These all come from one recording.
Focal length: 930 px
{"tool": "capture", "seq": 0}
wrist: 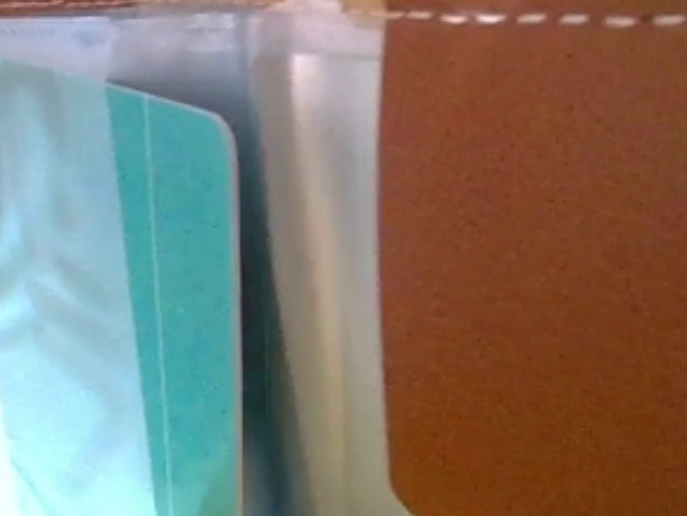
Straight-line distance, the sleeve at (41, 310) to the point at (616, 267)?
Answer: 0.075 m
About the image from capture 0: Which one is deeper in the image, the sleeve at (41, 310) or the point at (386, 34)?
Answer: the sleeve at (41, 310)
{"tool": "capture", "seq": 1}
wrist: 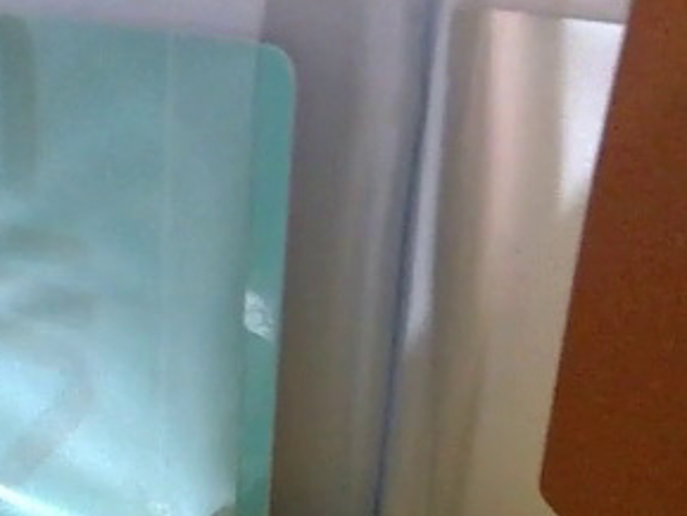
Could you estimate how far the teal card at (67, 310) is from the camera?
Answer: 0.090 m
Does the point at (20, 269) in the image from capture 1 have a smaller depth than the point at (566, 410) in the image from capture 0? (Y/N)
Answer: N
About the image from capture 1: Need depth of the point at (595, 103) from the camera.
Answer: 0.066 m
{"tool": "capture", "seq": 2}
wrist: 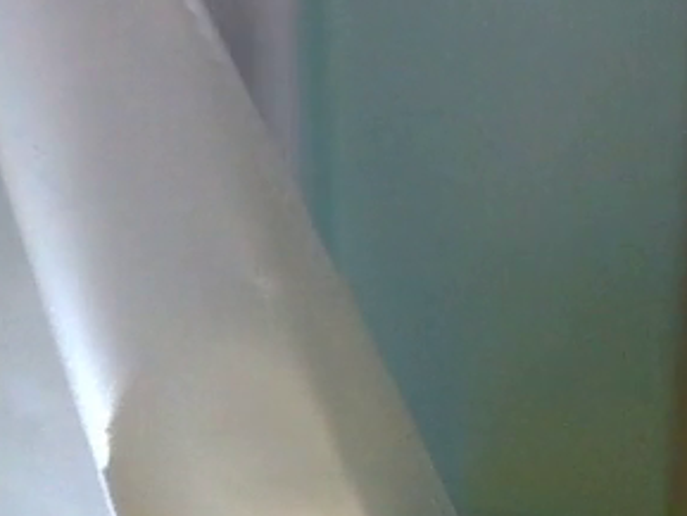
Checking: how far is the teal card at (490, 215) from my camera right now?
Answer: 0.087 m
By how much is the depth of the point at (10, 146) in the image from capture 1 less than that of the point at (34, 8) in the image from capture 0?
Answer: 0.021 m
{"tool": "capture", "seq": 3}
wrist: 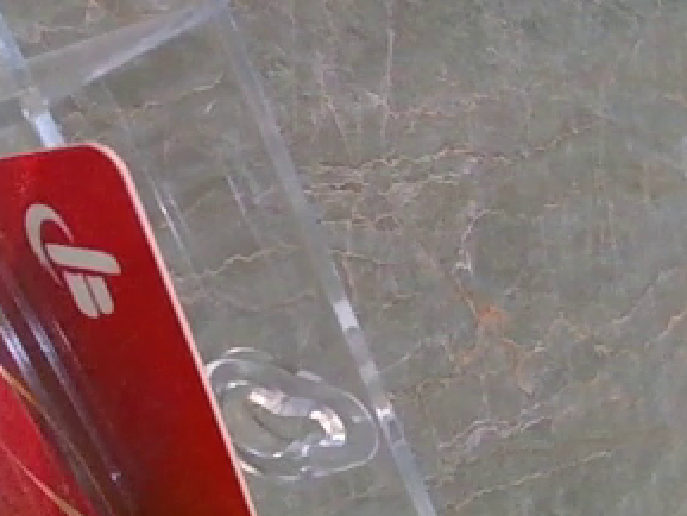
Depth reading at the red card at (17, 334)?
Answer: 0.086 m
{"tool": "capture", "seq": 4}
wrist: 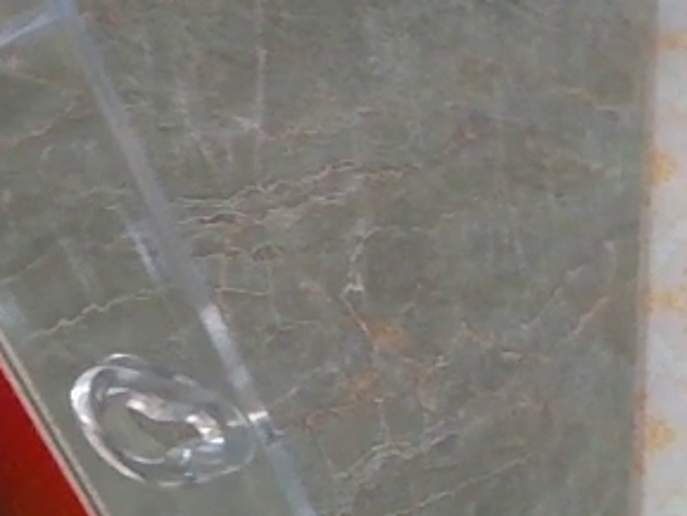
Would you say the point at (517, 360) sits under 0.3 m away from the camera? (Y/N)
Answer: N
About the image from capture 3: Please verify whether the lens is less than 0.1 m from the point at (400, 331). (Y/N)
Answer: N
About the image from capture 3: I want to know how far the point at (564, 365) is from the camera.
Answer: 0.345 m
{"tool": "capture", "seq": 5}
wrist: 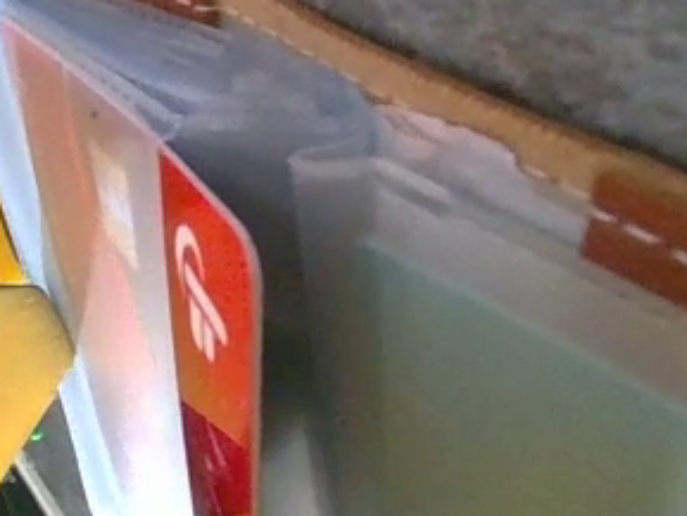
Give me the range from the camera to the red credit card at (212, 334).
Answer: 0.076 m
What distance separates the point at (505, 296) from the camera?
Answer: 0.065 m
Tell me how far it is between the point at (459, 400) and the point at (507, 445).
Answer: 0.005 m
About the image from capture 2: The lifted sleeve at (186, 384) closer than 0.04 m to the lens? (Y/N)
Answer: N
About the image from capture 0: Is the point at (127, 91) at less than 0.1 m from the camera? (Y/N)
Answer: Y
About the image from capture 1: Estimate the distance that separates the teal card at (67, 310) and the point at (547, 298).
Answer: 0.046 m
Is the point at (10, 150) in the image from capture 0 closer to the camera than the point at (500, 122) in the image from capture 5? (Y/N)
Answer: N
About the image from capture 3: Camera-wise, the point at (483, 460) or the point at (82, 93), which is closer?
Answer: the point at (82, 93)
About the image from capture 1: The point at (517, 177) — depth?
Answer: 0.070 m
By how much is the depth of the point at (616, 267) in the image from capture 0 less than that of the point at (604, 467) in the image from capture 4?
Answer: 0.358 m
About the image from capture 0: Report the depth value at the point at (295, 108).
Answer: 0.080 m
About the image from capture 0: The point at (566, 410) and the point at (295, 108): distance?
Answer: 0.033 m
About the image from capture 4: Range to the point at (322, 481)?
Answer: 0.266 m
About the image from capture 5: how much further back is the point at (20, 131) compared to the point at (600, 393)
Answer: 0.044 m
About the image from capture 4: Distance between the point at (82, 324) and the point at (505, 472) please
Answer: 0.200 m
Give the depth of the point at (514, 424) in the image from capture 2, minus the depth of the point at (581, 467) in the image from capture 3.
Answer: -0.264 m
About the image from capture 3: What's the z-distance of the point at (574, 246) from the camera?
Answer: 0.350 m
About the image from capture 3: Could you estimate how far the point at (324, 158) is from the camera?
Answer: 0.244 m
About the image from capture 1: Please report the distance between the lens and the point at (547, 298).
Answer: 0.071 m
